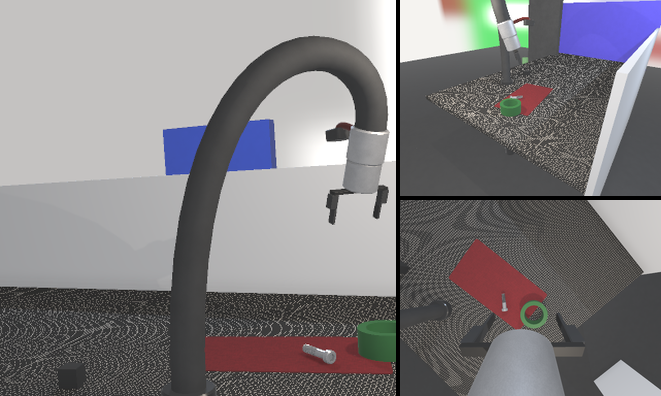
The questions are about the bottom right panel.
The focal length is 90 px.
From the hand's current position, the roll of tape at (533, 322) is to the right.
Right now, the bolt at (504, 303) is 0.253 meters from the gripper tips.
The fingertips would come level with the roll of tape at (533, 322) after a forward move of 0.183 meters.
